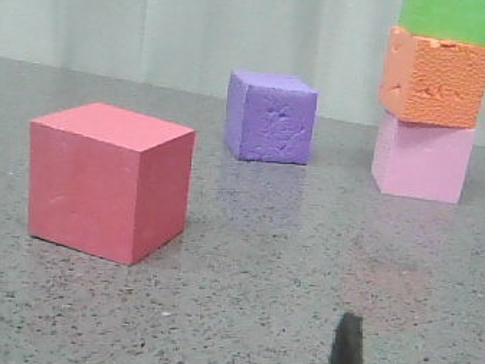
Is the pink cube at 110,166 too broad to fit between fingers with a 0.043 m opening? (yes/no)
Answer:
Yes
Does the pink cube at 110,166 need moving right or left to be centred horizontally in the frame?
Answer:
Right
